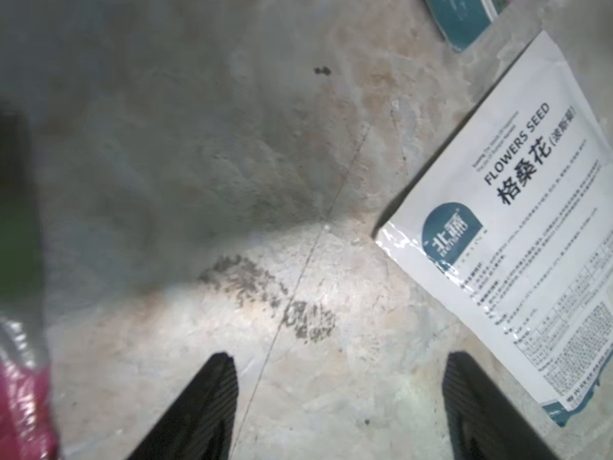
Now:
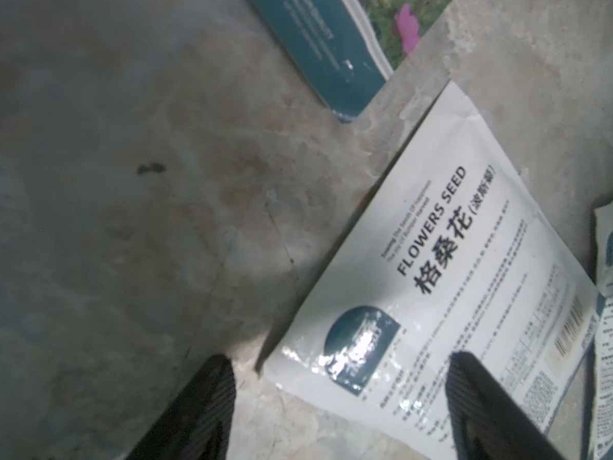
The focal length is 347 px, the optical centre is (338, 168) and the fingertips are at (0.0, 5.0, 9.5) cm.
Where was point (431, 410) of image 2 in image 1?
[501, 303]
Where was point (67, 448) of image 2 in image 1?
[256, 254]
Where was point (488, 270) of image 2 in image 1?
[561, 196]
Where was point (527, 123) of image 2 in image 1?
[610, 76]
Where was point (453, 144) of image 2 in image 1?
[540, 84]
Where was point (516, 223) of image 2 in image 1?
[591, 161]
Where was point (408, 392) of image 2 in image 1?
[484, 282]
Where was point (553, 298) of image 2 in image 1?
out of view
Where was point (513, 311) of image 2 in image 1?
[581, 238]
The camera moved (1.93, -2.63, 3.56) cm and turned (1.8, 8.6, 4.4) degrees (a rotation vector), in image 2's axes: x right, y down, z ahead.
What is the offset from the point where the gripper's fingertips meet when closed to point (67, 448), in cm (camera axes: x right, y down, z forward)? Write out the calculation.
Match in image 1: (256, 254)
Lens distortion: small
Corrected for the turn = (256, 254) rotated by (-1.8, -8.6, -4.4) degrees = (205, 279)
Shift in y = 279 - 448 = -169 px
Pixels from centre = 279 - 168 = 111 px
Depth = (focal length * move down - pixels from centre * move ahead) / shift = (347 * (-2.63) - 111 * 3.56) / (-169) = (-912.61 - 395.16) / (-169) = -1307.77 / (-169) = 7.7 cm
Right of the camera: about -6.1 cm
Down from the camera: about 5.9 cm
Offset = (right, down, depth) - fingertips = (-6.1, 5.9, 7.7) - (0.0, 5.0, 9.5) = (-6.1, 0.9, -1.8) cm
Would the fingertips close on that exact spot? no
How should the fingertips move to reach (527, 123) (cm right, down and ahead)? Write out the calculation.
Match in image 1: (610, 76)
Lens distortion: small, but non-square pixels can throw off triangulation
Depth: about 15.0 cm
Right of the camera = (x - centre x) * depth / focal length = (527 - 338) * 15.0 / 347 = 8.2 cm
Down from the camera = (y - centre y) * depth / focal length = (123 - 168) * 15.0 / 347 = -1.9 cm
Offset = (right, down, depth) - fingertips = (8.2, -1.9, 15.0) - (0.0, 5.0, 9.5) = (8.2, -6.9, 5.5) cm
Would the fingertips close on that exact spot? no
